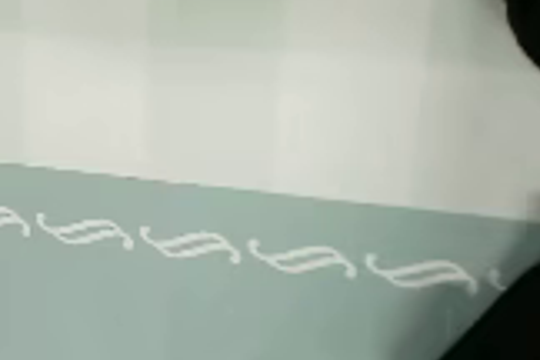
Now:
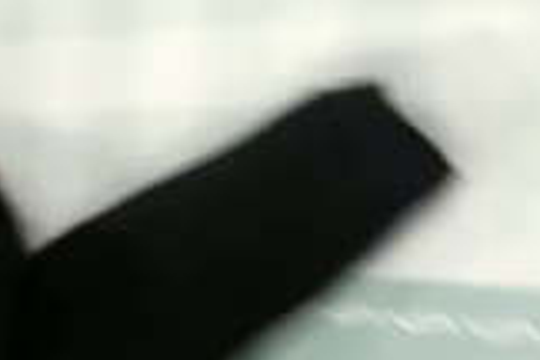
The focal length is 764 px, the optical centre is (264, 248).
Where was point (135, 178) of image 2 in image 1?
out of view
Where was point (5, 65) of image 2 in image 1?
out of view
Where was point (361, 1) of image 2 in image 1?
out of view
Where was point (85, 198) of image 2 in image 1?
out of view
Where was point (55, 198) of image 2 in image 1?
out of view
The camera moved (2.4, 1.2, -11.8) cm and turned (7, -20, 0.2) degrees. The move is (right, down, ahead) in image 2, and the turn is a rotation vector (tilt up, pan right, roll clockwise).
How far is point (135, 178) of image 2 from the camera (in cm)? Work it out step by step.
In image 1: out of view, so can't triangulate
Depth by eye ≈ 41.8 cm
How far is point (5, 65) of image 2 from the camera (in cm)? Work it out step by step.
In image 1: out of view, so can't triangulate
Depth by eye ≈ 46.2 cm
